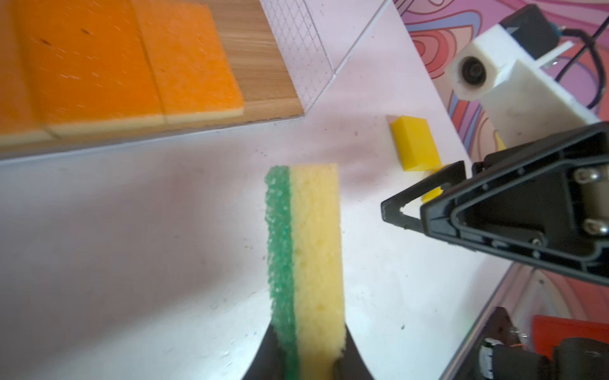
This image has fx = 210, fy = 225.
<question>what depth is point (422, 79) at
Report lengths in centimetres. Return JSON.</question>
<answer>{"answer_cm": 48.0}</answer>
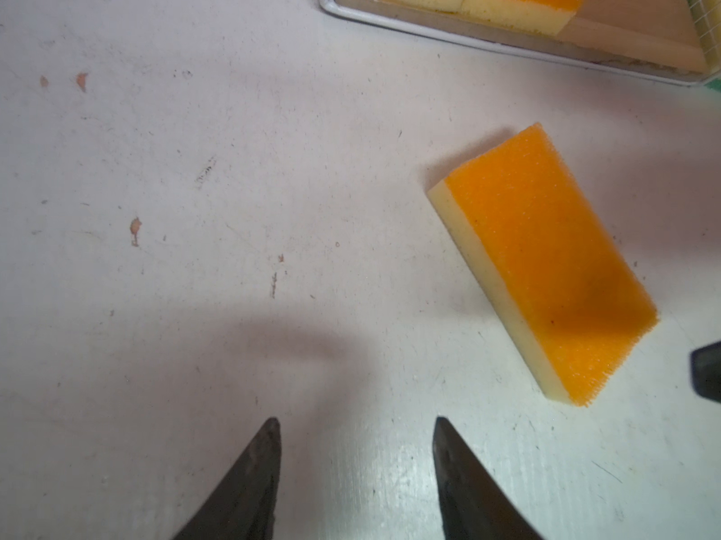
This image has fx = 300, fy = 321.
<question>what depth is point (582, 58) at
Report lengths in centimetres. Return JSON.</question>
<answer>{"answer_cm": 20.2}</answer>
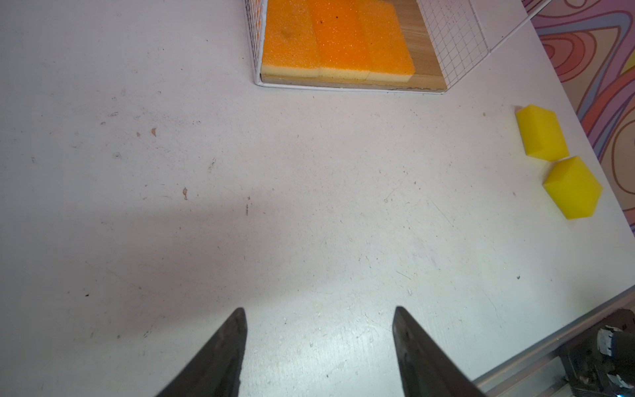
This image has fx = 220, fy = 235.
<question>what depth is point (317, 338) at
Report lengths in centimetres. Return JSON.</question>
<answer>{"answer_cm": 21.0}</answer>
